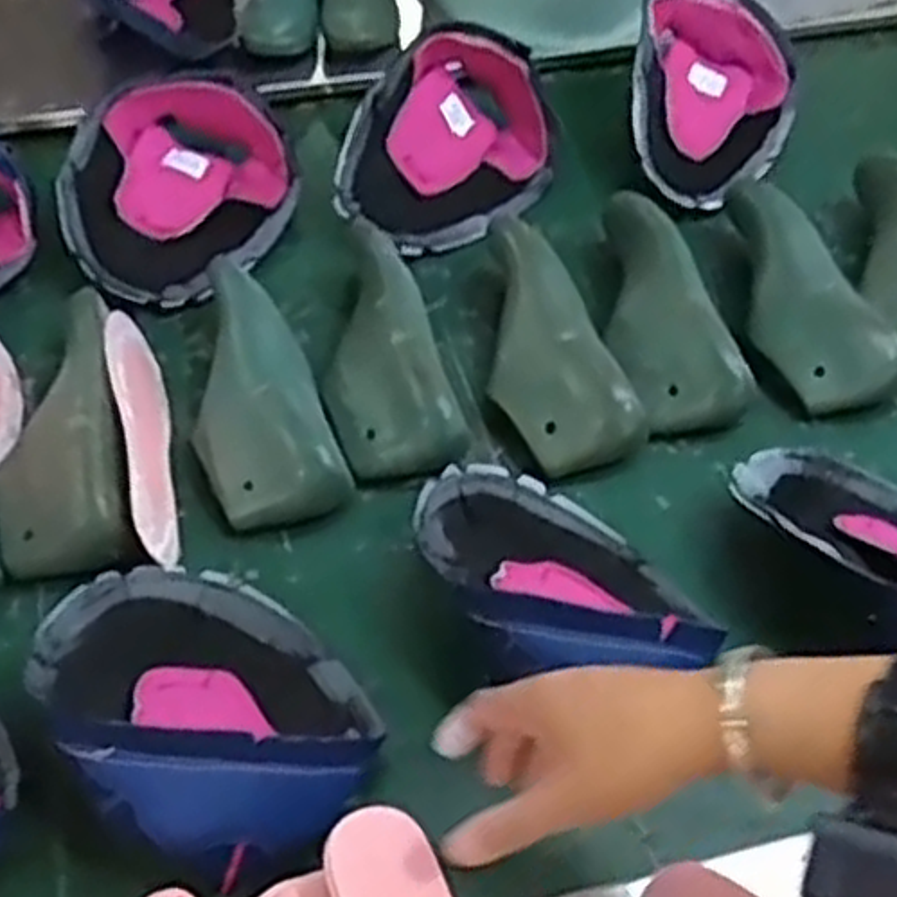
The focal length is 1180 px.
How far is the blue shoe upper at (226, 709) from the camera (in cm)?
64.0
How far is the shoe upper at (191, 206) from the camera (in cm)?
92.6
